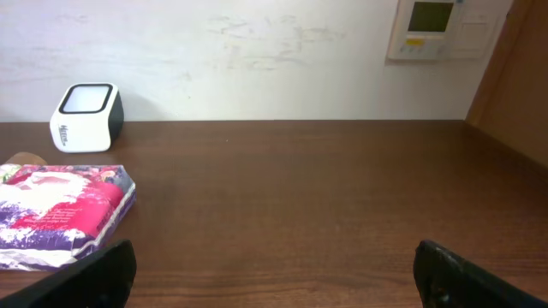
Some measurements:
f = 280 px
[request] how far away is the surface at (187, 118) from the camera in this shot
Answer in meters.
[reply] 0.615
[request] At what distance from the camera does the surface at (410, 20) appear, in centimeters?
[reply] 55.2
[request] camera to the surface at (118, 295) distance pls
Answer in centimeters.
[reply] 8.6
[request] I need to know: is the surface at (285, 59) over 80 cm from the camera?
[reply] No.
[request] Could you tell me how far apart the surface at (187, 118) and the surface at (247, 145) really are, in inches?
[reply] 6.9
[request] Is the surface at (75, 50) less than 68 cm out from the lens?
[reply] Yes.
